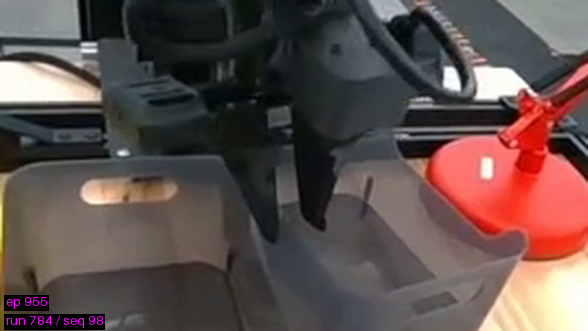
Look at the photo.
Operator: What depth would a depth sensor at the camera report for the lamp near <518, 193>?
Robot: 572 mm
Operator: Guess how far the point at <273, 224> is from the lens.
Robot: 402 mm
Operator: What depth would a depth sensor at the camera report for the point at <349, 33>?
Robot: 319 mm
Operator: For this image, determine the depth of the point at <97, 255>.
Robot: 470 mm
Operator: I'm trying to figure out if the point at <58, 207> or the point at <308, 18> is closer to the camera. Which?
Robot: the point at <308, 18>
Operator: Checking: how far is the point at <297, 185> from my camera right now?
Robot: 441 mm
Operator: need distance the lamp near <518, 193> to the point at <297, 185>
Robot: 225 mm
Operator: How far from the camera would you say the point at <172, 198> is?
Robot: 466 mm
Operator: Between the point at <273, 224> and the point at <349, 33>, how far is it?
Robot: 128 mm
